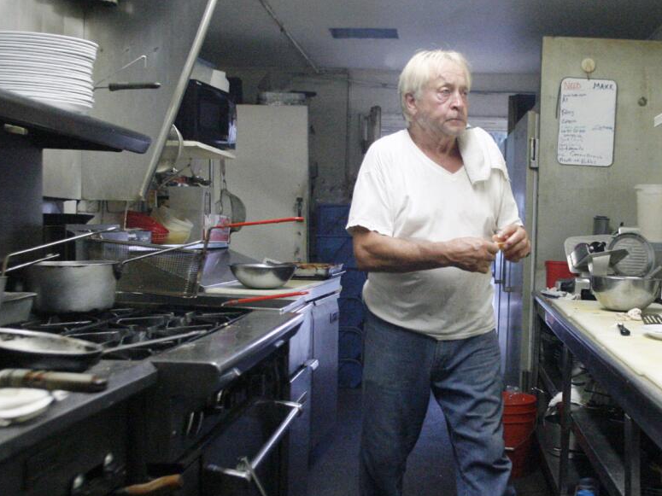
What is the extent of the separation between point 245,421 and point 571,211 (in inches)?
106

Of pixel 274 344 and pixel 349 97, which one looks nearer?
pixel 274 344

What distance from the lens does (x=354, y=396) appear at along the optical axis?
4915mm

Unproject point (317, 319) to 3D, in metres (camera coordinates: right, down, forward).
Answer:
(-0.06, 0.34, 3.22)

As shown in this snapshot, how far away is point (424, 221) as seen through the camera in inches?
79.6

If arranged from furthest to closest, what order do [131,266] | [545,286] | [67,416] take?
[545,286] > [131,266] > [67,416]

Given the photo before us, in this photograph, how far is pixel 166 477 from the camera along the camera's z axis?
124 cm

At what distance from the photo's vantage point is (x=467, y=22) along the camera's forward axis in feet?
15.4

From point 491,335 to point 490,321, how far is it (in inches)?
1.7

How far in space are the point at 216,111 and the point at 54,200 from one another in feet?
5.43

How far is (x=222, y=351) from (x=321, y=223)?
416 cm

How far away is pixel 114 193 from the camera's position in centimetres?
258

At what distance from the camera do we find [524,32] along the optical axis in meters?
4.86

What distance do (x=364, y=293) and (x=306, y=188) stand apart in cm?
334

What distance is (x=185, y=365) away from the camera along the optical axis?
124 cm

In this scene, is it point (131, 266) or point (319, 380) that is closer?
point (131, 266)

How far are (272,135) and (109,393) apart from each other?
4513mm

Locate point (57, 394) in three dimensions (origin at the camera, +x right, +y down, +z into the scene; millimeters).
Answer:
(-369, 204, 981)

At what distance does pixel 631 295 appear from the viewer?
2.42 metres

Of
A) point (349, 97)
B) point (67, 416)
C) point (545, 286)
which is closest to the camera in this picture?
point (67, 416)

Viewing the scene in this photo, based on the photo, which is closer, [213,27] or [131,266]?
[131,266]

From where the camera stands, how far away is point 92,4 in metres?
2.60

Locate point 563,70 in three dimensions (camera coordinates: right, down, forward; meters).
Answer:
(1.30, -0.99, 3.72)
